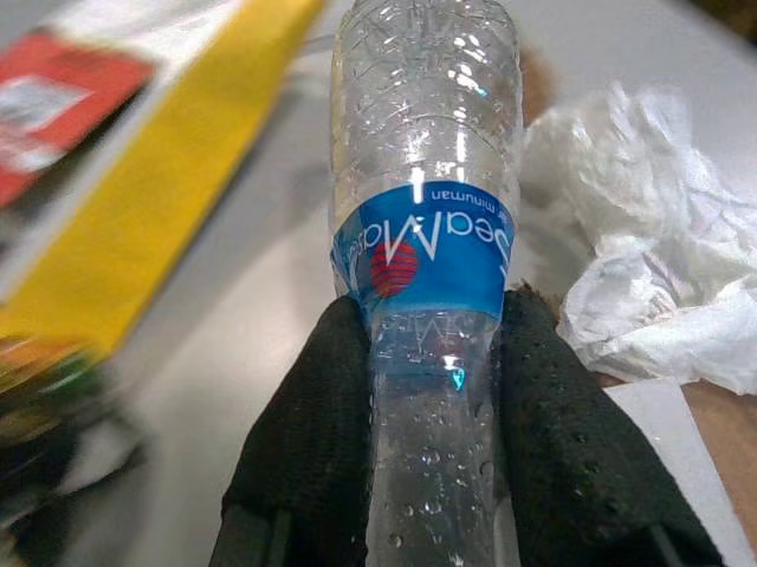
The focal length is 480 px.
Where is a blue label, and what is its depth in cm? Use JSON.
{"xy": [411, 251], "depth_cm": 8.4}
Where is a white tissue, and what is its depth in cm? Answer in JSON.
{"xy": [660, 306], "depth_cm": 11.1}
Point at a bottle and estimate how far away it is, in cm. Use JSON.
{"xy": [427, 115], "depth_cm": 9.8}
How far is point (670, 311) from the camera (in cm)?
11.0
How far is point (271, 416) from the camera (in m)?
0.070
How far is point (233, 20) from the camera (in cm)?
14.6
